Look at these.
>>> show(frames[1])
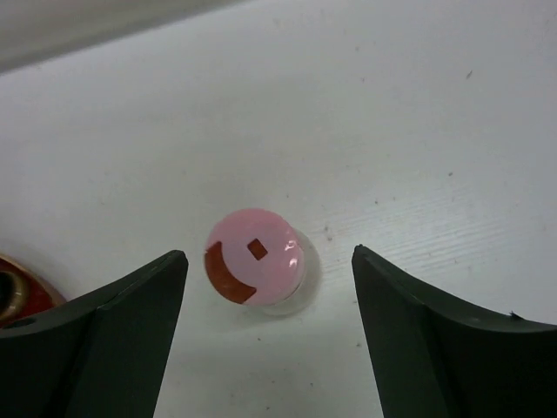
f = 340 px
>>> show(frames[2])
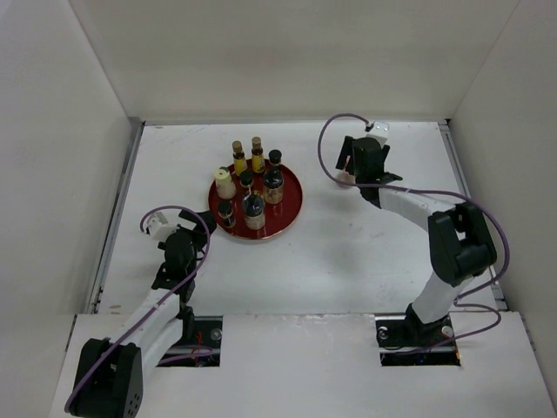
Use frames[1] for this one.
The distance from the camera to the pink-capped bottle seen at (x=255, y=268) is 16.1 cm.
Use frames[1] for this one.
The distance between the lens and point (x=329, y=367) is 24.4 cm.
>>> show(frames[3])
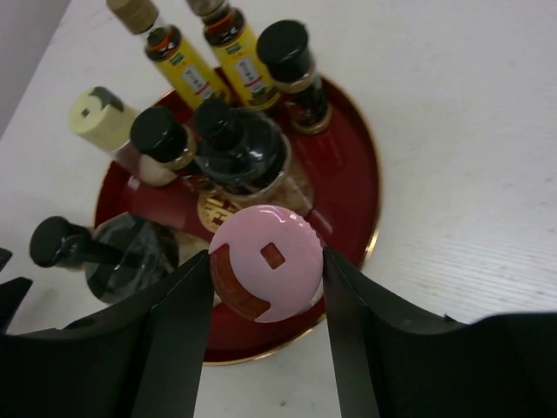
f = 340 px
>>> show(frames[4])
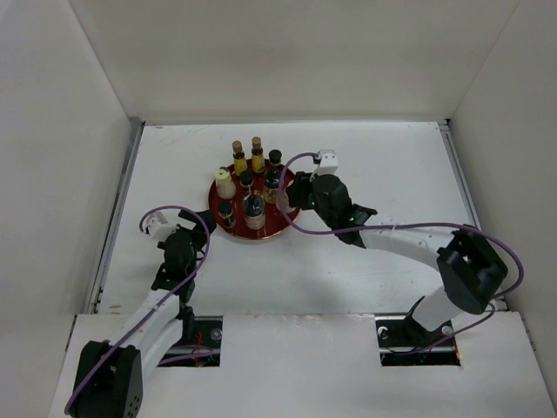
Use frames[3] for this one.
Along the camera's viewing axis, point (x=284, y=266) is 13.3 cm out.
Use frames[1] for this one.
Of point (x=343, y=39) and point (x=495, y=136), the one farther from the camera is point (x=343, y=39).
